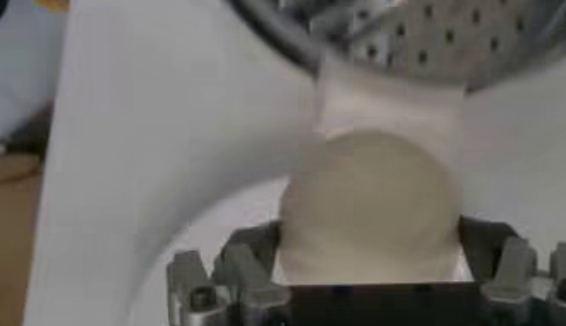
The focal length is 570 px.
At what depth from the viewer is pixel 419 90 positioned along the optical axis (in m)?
0.31

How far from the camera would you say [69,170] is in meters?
0.50

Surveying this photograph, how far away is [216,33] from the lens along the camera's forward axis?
50.9 centimetres

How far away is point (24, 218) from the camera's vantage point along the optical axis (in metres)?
1.23

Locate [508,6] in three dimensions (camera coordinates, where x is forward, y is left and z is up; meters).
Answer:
(0.370, -0.157, 0.109)

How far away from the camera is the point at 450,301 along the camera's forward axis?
16.0 cm

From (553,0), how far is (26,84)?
886 mm

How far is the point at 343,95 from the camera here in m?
0.32

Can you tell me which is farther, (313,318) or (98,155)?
(98,155)

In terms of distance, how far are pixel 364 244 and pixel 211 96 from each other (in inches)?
11.92

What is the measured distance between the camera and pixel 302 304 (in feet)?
0.54

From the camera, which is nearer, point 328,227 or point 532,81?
point 328,227

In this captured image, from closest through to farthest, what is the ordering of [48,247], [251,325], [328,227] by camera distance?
[251,325], [328,227], [48,247]

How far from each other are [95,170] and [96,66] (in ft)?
0.29

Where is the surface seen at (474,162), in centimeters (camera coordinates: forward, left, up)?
(52.6, -18.4, 0.0)

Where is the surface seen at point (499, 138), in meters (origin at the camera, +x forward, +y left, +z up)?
(0.527, -0.211, 0.023)

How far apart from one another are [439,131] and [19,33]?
873mm

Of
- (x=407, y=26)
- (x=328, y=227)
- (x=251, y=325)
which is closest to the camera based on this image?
(x=251, y=325)

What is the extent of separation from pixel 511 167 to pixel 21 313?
3.473 ft

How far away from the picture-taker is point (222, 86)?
51.0 cm

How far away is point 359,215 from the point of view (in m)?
0.24

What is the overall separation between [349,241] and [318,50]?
0.12 m
